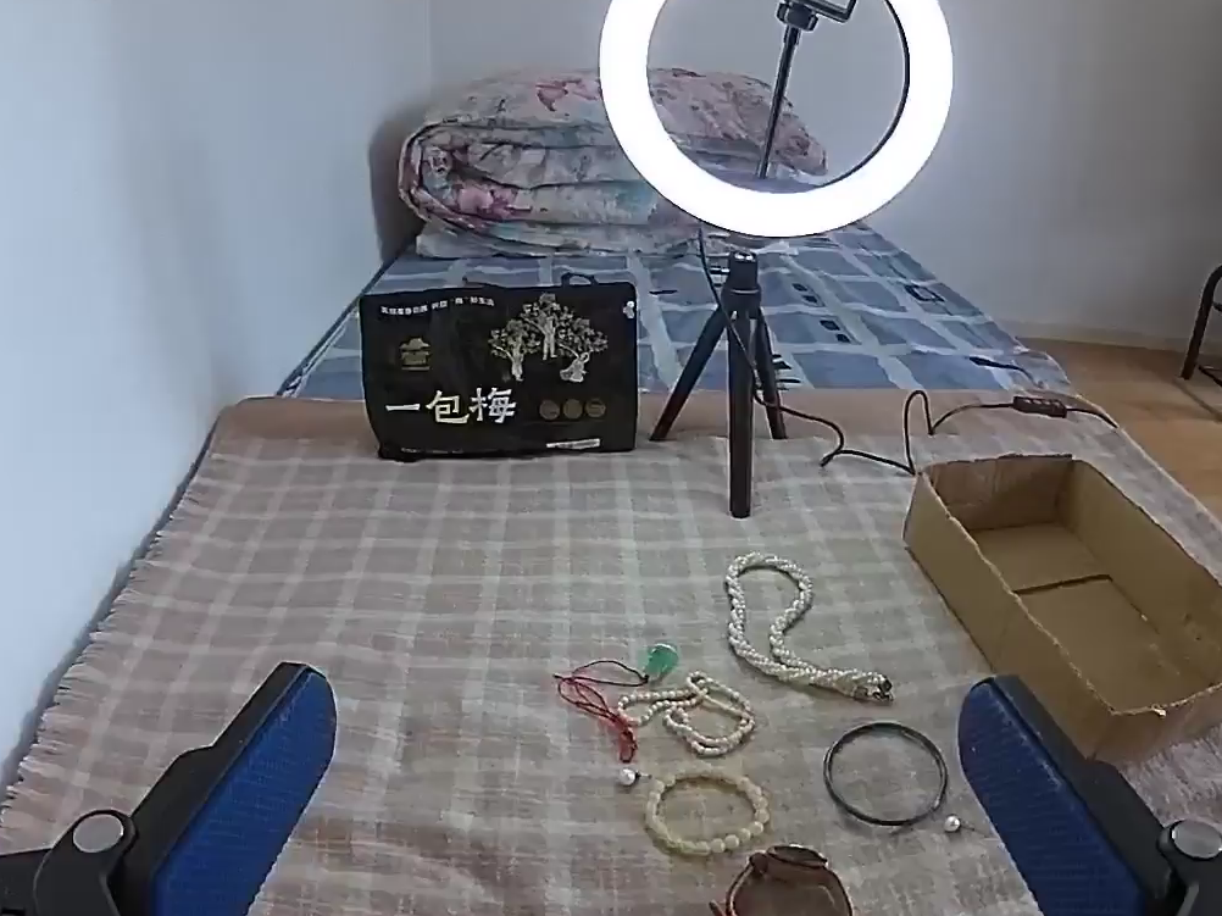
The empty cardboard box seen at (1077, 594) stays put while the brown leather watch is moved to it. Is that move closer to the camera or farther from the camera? farther
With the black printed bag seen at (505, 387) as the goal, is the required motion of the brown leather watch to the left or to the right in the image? left
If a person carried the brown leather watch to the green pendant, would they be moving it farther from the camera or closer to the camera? farther
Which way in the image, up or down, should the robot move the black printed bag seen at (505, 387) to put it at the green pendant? down
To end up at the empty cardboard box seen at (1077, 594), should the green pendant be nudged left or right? right
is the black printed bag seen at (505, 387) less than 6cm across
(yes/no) no
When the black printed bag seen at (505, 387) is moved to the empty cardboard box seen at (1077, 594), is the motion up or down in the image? down
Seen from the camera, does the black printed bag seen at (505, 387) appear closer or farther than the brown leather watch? farther
